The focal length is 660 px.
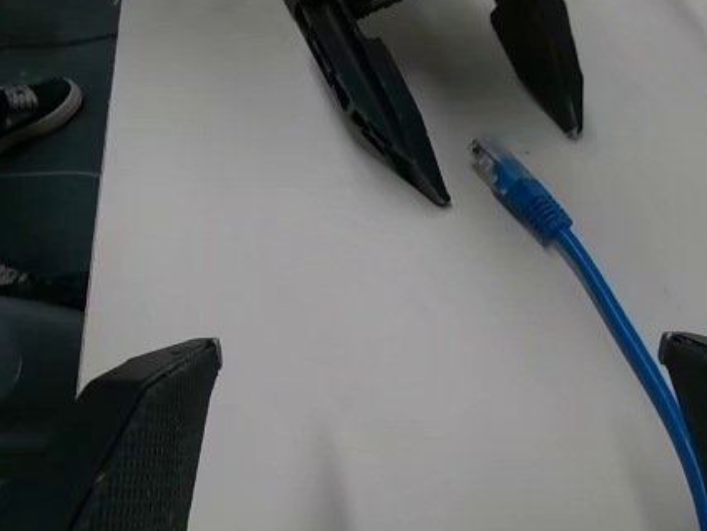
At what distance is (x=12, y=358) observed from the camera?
0.32m

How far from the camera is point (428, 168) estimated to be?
0.20 metres

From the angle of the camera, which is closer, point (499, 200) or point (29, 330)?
point (499, 200)

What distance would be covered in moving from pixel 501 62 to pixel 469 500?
0.15m

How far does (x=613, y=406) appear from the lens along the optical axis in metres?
0.17

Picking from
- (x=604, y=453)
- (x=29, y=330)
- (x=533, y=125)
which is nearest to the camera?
(x=604, y=453)

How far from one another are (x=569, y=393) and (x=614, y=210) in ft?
0.21

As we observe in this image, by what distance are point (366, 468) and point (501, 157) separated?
105mm

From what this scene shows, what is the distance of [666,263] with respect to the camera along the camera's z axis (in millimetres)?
189

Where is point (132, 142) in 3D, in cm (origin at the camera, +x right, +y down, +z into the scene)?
(-7.7, -4.3, 23.5)

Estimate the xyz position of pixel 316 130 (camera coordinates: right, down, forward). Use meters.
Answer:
(-0.012, -0.046, 0.227)

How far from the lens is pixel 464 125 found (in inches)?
8.81

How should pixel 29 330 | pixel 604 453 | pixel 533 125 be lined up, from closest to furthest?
pixel 604 453, pixel 533 125, pixel 29 330

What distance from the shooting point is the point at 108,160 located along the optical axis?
0.23 m

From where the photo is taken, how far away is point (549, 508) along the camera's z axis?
0.510 ft

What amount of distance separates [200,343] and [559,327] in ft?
0.39

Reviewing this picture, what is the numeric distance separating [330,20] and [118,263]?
9.9 centimetres

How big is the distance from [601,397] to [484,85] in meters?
0.12

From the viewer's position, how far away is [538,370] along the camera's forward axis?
175mm

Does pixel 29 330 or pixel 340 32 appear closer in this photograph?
pixel 340 32

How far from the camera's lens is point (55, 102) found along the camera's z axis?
42.26 inches

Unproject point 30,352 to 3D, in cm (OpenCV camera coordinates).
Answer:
(-16.0, 4.3, 32.7)

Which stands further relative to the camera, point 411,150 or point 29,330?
point 29,330
